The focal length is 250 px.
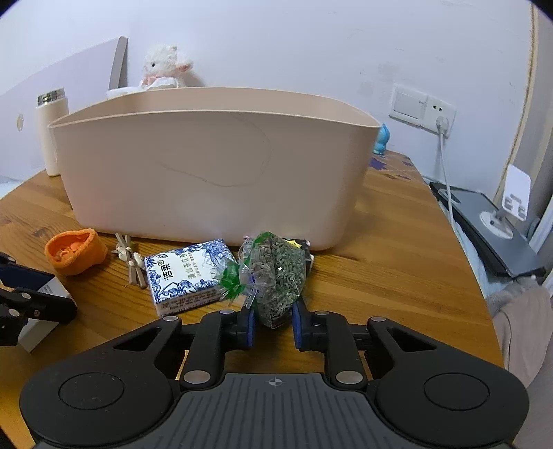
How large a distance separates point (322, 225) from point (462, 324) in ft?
0.51

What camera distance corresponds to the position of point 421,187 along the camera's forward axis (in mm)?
404

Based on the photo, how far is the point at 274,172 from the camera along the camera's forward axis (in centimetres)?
16.6

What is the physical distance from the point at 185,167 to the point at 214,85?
0.57 m

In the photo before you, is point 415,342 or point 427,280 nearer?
point 415,342

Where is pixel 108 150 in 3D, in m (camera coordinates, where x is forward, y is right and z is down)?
(0.150, -0.119, -0.066)

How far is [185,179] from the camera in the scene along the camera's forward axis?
16.8cm

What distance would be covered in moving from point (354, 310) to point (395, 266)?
7.6cm

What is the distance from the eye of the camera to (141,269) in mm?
185

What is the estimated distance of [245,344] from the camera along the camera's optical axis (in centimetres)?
9.2

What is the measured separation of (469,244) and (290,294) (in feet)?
1.47

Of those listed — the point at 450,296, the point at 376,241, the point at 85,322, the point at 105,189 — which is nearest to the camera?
the point at 85,322

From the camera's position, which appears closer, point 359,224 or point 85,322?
point 85,322

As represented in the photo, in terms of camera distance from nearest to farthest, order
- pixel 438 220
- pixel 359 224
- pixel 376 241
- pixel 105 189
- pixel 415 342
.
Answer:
pixel 415 342
pixel 105 189
pixel 376 241
pixel 359 224
pixel 438 220

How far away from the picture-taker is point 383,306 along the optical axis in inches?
7.30

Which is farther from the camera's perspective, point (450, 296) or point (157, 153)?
point (450, 296)

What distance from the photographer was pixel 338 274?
0.21m

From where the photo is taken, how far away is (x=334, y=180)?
171 mm

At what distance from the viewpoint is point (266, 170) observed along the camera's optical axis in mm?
164

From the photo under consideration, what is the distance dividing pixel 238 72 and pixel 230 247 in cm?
55.2

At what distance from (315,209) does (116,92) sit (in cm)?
58.4

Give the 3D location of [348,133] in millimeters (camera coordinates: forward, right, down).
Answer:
(148, 47, -69)

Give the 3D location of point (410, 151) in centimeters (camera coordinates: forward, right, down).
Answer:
(56.6, 34.7, -23.3)
